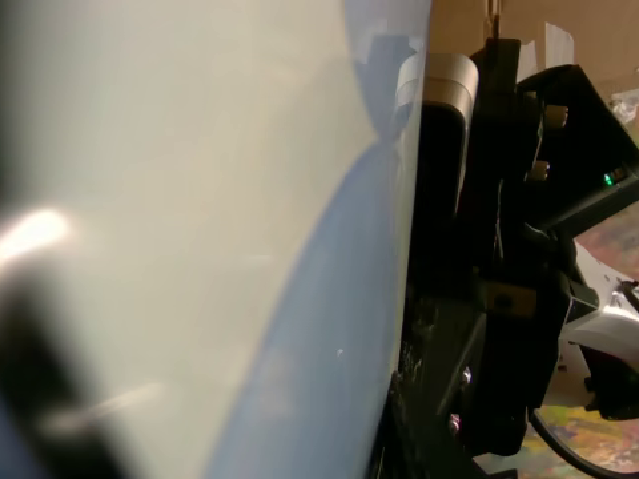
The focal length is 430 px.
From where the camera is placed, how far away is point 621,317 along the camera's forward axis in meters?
0.292

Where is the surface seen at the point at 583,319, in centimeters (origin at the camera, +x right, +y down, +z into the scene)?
(17.8, 5.4, 27.9)

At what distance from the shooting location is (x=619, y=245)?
1.132 m

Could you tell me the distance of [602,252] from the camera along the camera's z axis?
1.146 meters

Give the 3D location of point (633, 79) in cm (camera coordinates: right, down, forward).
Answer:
(60.4, -30.9, 79.0)

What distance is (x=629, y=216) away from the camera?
105.6 centimetres

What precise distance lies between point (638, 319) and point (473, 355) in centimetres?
26.3

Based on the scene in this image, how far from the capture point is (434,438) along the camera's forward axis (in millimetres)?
66

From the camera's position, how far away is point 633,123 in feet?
2.824

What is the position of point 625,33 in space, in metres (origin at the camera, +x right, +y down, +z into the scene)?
(0.543, -0.366, 0.731)

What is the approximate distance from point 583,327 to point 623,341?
5.4cm

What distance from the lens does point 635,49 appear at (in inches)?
29.57

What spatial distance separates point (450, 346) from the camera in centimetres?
11.8

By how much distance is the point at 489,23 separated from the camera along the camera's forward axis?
2.381ft
